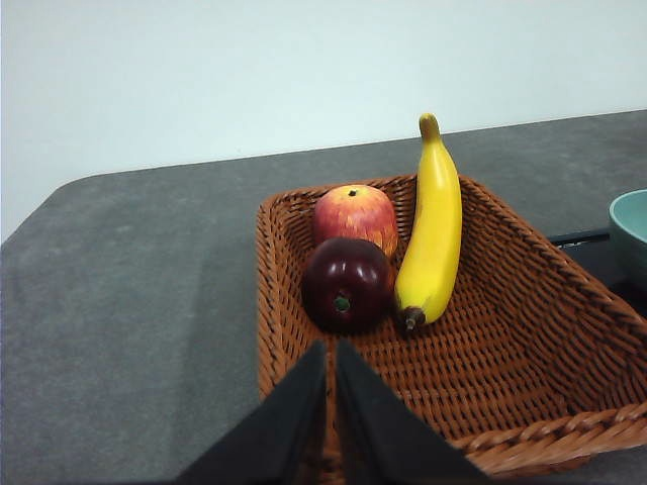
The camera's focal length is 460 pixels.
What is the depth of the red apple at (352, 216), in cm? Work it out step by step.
Physical span ≈ 6.6 cm
Endpoints: (314, 209), (395, 225)
Span in the image = √((395 − 314)² + (225 − 209)²) = 83 px
Depth = focal length × physical span ÷ span in the image = 460 × 6.6 ÷ 83 = 36.6 cm
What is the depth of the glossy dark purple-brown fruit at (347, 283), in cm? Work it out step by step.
Physical span ≈ 6.3 cm
Endpoints: (347, 238), (347, 332)
Span in the image = 332 − 238 = 94 px
Depth = focal length × physical span ÷ span in the image = 460 × 6.3 ÷ 94 = 30.8 cm
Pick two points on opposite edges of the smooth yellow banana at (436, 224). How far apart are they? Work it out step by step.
Physical span ≈ 3.5 cm
Endpoints: (415, 221), (461, 228)
Span in the image = √((461 − 415)² + (228 − 221)²) = 47 px
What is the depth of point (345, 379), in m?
0.098
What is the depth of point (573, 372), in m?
0.256
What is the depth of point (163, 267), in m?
0.437
